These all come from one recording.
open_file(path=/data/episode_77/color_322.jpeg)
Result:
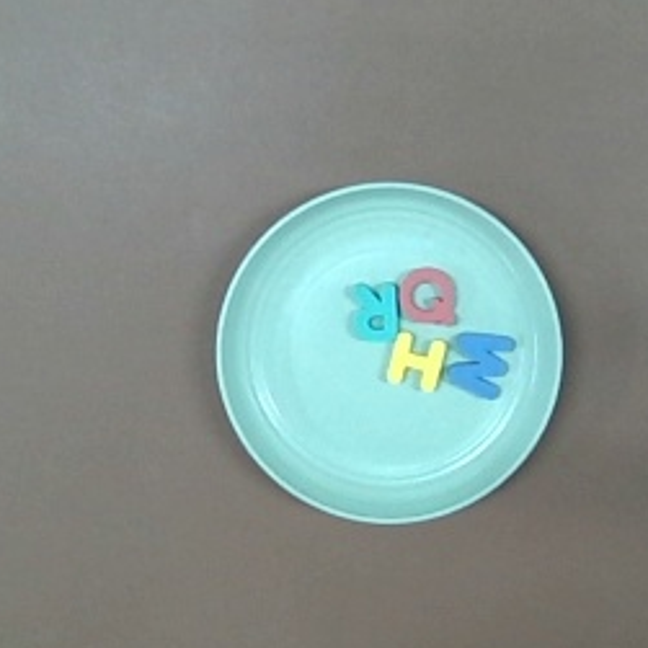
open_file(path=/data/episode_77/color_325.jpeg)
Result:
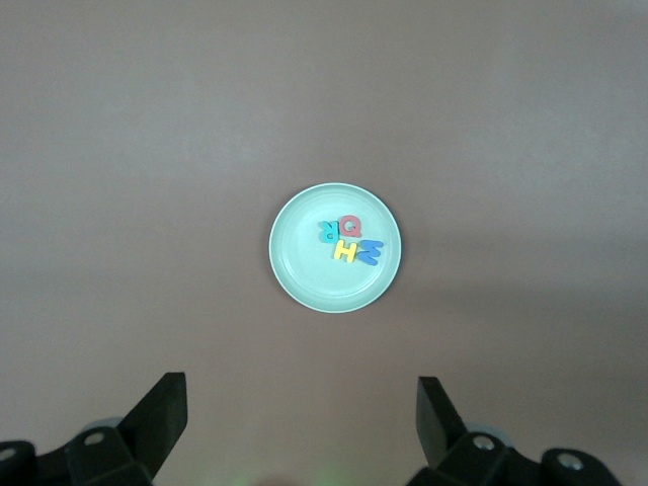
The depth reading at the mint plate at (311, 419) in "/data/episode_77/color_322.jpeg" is 60.7cm.
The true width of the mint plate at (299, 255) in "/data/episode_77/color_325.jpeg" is 20.0cm.
